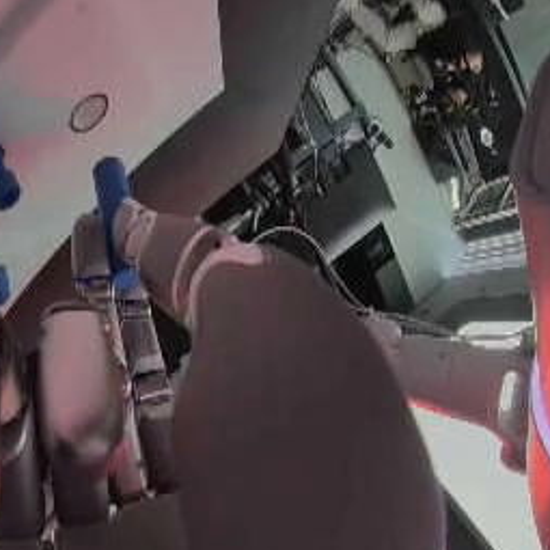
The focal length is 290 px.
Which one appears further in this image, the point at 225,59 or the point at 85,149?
the point at 225,59

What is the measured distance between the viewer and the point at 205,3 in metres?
0.128

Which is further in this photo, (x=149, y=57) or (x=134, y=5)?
(x=149, y=57)

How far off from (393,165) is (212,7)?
336.6 centimetres

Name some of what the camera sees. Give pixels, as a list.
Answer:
- blue peg (106, 193)

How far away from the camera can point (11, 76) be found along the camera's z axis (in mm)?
66

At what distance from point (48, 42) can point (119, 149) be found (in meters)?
0.106

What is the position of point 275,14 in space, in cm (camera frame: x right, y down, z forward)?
(0.8, -15.1, 18.5)

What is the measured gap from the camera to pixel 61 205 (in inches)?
6.46

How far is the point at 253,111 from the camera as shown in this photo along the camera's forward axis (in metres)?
0.334

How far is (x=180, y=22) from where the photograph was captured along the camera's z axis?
125 millimetres

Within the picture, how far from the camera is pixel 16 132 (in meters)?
0.085

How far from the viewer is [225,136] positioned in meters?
0.339

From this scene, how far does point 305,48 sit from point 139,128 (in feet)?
0.625

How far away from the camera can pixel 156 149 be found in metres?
0.224

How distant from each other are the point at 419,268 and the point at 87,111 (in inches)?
142.19

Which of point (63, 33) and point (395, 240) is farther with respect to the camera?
point (395, 240)

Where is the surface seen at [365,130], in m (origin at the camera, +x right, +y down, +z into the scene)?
(0.513, -0.630, 1.535)
